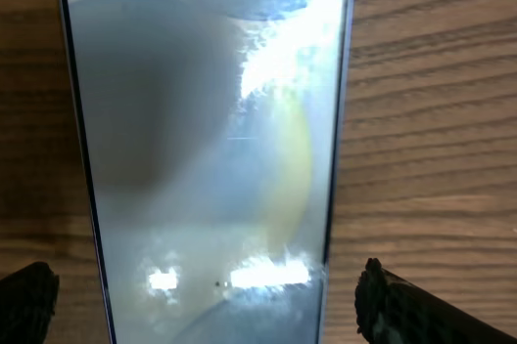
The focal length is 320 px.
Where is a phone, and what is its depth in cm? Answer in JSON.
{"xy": [208, 69], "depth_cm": 8.7}
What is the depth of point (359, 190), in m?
0.111
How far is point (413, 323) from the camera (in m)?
0.074
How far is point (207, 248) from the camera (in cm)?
10.2
